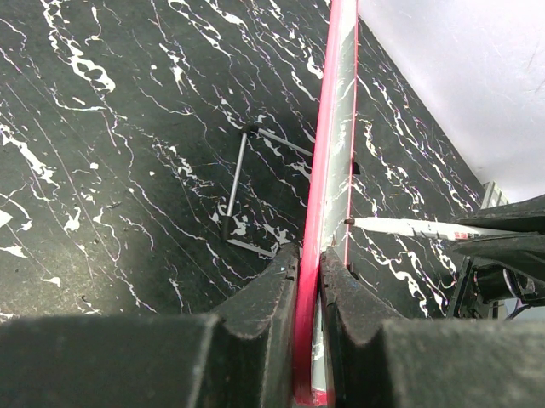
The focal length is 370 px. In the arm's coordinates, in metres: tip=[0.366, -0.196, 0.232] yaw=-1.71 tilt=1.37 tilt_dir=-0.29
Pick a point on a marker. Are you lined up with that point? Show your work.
Marker: at (433, 229)
Spot straight below the gripper: (148, 317)
Offset right in the image ≈ 0.094 m
Offset up in the image ≈ 0.033 m
Image right, in the arm's axes = (cos(yaw), sin(yaw)) = (cos(-1.71), sin(-1.71)) = (-0.139, -0.990)
Image up, in the arm's axes = (-sin(yaw), cos(yaw)) = (0.990, -0.139)
Move = offset right * image right + offset up * image up = 0.094 * (-0.139, -0.990) + 0.033 * (0.990, -0.139) = (0.020, -0.098) m
New position = tip + move = (0.366, -0.196) + (0.020, -0.098) = (0.386, -0.294) m
Length of the move = sqrt(0.020^2 + (-0.098)^2) = 0.100 m
Lined up (within 0.02 m)? 0.100 >= 0.02, so no
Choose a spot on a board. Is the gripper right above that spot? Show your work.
Board: at (331, 173)
Spot straight below the gripper: (148, 317)
Offset right in the image ≈ -0.002 m
Offset up in the image ≈ 0.028 m
Image right, in the arm's axes = (cos(yaw), sin(yaw)) = (cos(-1.71), sin(-1.71)) = (-0.139, -0.990)
Image up, in the arm's axes = (-sin(yaw), cos(yaw)) = (0.990, -0.139)
Move = offset right * image right + offset up * image up = -0.002 * (-0.139, -0.990) + 0.028 * (0.990, -0.139) = (0.028, -0.002) m
New position = tip + move = (0.366, -0.196) + (0.028, -0.002) = (0.394, -0.198) m
Length of the move = sqrt(0.028^2 + (-0.002)^2) = 0.028 m
Lined up (within 0.02 m)? 0.028 >= 0.02, so no
